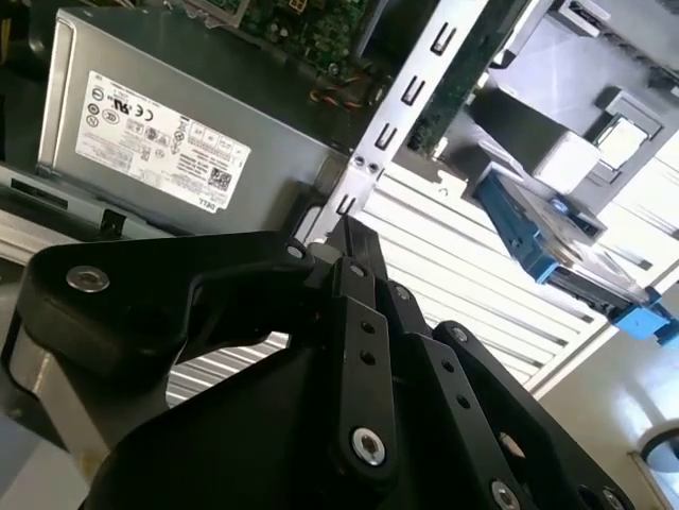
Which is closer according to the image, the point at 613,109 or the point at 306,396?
the point at 306,396

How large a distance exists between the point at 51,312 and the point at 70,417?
1.7cm

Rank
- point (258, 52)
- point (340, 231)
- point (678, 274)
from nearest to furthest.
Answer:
point (340, 231)
point (258, 52)
point (678, 274)

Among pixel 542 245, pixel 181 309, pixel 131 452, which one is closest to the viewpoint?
pixel 131 452

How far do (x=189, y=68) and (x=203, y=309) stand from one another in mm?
149

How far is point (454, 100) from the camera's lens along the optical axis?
27.3 cm

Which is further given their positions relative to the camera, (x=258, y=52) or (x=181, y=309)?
(x=258, y=52)

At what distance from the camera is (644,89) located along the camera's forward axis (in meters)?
0.325

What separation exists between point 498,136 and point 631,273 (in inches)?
9.92

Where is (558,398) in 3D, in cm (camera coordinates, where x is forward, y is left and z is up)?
(176.0, -93.0, -61.1)

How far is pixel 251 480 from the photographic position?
5.8cm

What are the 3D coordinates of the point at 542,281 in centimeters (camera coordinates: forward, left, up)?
(23.7, -11.6, -1.5)

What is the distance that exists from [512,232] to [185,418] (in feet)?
0.833

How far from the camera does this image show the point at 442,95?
0.948 feet

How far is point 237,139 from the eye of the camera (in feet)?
0.664

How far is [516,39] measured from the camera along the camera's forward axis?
0.247 meters

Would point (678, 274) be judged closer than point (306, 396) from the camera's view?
No

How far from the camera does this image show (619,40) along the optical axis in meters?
0.298

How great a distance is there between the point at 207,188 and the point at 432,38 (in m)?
0.127

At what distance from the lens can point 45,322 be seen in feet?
0.218

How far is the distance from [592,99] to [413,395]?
0.342 metres

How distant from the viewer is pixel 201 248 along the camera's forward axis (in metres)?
0.095

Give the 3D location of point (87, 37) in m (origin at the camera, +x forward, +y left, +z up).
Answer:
(0.179, 0.109, 0.094)
